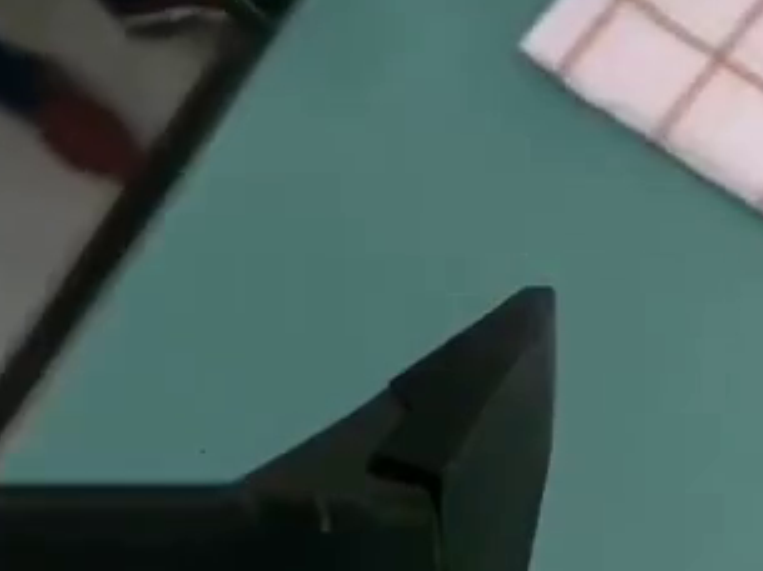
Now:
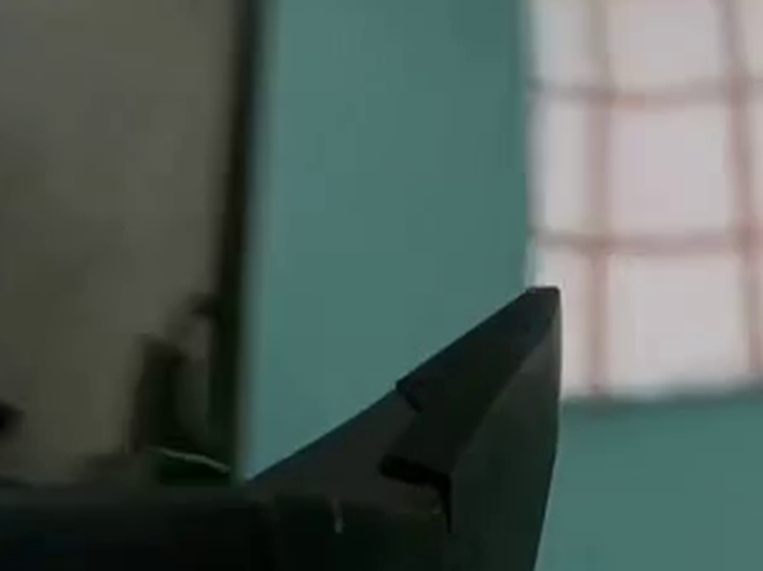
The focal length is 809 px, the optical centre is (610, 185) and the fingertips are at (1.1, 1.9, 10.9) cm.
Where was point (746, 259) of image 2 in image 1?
[709, 64]
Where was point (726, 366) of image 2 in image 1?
[646, 118]
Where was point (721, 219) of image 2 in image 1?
[717, 36]
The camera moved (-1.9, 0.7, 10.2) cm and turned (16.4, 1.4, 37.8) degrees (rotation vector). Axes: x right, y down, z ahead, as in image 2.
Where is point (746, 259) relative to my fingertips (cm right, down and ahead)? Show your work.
Same point in image 1: (709, 64)
Lens distortion: small
With the camera's turn undone = (709, 64) rotated by (-16.4, -1.4, -37.8) degrees = (669, 252)
Disparity in x = 669 - 746 = -77 px
Pixels from centre = 669 - 610 = 59 px
Depth = (focal length × move right - pixels from centre × move ahead) / disparity = (809 × (-1.9) - 59 × 10.2) / (-77) = (-1537.1 - 601.8) / (-77) = -2138.9 / (-77) = 27.8 cm
Right of the camera = (x - centre x) × depth / focal length = (746 - 610) × 27.8 / 809 = 4.7 cm
Down from the camera = (y - centre y) × depth / focal length = (259 - 185) × 27.8 / 809 = 2.5 cm
From the fingertips = (right, down, depth) - fingertips = (4.7, 2.5, 27.8) - (1.1, 1.9, 10.9) = (3.6, 0.6, 16.9) cm
If I closed now, would that point be between the fingertips? no
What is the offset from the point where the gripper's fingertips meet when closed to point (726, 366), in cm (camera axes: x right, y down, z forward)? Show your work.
Same point in image 1: (646, 118)
Lens distortion: small
With the camera's turn undone = (646, 118) rotated by (-16.4, -1.4, -37.8) degrees = (653, 333)
Disparity in x = 653 - 726 = -73 px
Pixels from centre = 653 - 610 = 43 px
Depth = (focal length × move right - pixels from centre × move ahead) / disparity = (809 × (-1.9) - 43 × 10.2) / (-73) = (-1537.1 - 438.6) / (-73) = -1975.7 / (-73) = 27.1 cm
Right of the camera = (x - centre x) × depth / focal length = (726 - 610) × 27.1 / 809 = 3.9 cm
Down from the camera = (y - centre y) × depth / focal length = (366 - 185) × 27.1 / 809 = 6.1 cm
From the fingertips = (right, down, depth) - fingertips = (3.9, 6.1, 27.1) - (1.1, 1.9, 10.9) = (2.8, 4.2, 16.2) cm
If I closed now, would that point be between the fingertips? no
